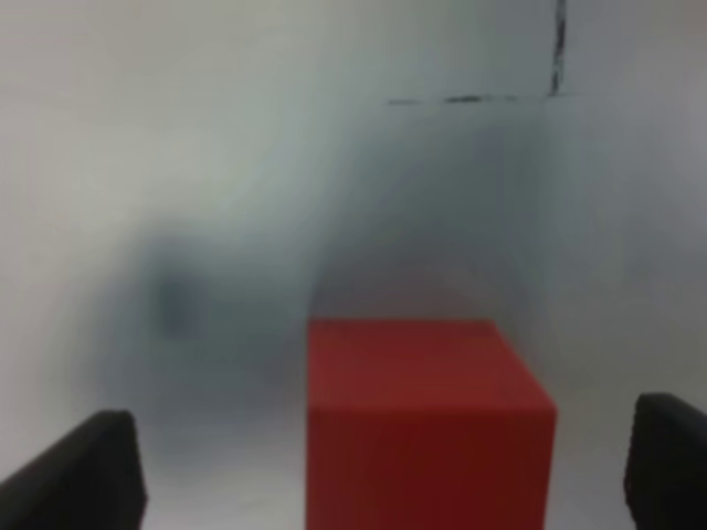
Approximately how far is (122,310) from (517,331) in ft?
0.258

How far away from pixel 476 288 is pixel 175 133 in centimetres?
6.5

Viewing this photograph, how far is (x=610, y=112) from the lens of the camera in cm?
13.0

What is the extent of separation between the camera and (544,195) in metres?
0.132

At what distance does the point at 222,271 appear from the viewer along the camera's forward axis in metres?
0.130

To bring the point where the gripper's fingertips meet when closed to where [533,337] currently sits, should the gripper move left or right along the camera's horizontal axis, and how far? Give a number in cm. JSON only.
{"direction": "right", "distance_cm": 3.4}

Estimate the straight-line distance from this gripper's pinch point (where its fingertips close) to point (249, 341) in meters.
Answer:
0.031

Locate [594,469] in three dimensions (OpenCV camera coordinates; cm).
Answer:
(5.1, 4.4, 14.6)

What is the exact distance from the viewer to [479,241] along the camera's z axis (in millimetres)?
133

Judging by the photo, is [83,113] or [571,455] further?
[571,455]

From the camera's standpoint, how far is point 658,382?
142mm

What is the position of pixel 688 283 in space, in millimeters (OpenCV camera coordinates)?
(68, 4, 138)

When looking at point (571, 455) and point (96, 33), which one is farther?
point (571, 455)

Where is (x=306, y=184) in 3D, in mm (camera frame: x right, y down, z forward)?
(-9, -15, 128)

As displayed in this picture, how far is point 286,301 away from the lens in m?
0.133

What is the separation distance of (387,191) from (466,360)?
1.39 inches

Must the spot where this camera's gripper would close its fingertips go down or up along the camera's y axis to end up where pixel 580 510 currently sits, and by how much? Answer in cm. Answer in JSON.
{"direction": "down", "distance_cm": 2.3}

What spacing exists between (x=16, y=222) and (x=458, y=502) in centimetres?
9.3

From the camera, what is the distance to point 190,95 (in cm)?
12.3

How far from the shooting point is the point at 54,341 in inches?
5.15

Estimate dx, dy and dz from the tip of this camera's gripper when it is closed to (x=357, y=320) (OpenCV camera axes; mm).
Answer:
(-2, -19, 16)

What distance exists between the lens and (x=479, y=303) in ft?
0.447

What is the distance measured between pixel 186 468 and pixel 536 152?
94 mm
